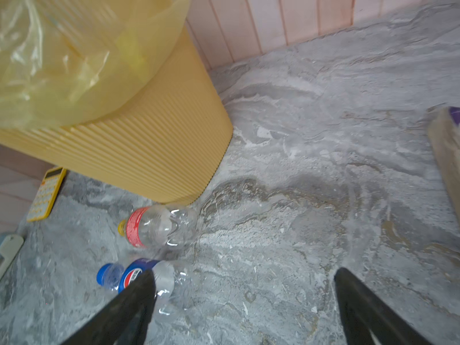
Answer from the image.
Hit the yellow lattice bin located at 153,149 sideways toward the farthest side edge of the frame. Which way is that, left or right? right
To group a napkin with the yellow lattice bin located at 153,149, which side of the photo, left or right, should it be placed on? left
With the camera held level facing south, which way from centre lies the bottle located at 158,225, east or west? east
